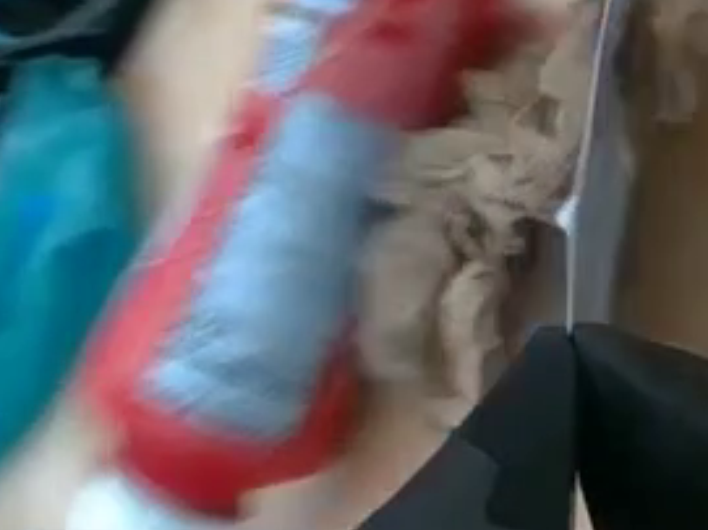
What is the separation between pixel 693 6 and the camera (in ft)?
0.514

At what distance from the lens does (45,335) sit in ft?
1.424

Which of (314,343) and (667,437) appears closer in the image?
(667,437)

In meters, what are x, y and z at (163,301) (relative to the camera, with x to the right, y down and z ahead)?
(-0.043, 0.008, 0.208)

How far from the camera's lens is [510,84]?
7.46 inches

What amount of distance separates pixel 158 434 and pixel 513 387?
0.132 m

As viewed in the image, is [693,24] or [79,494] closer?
[693,24]

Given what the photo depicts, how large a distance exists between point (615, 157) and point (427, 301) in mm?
52

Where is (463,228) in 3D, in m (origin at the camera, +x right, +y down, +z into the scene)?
(0.024, -0.008, 0.182)

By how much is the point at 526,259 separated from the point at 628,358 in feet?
0.312

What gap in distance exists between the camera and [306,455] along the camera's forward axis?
0.674ft

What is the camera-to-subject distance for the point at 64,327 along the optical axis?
0.431 meters

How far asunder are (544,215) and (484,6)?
5.8 centimetres

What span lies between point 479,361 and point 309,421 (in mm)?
45

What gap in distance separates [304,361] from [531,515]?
0.143 meters

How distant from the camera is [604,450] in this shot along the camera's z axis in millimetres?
85

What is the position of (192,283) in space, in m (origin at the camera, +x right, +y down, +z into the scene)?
(-0.036, 0.004, 0.203)

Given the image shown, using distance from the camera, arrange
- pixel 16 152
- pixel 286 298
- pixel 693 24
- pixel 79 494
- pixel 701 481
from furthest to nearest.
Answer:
pixel 16 152
pixel 79 494
pixel 286 298
pixel 693 24
pixel 701 481

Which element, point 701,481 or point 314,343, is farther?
point 314,343

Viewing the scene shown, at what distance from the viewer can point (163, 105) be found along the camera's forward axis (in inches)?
18.85

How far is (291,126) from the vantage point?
0.197m

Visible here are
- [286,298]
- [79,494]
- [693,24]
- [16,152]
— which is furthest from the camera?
[16,152]

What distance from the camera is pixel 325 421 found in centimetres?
20.5
